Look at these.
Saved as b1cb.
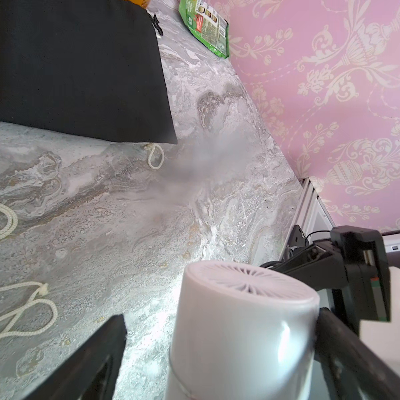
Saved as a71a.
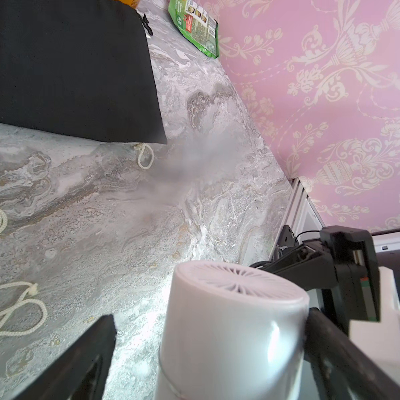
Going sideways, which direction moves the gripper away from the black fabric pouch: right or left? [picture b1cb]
right
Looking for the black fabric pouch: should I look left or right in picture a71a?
left
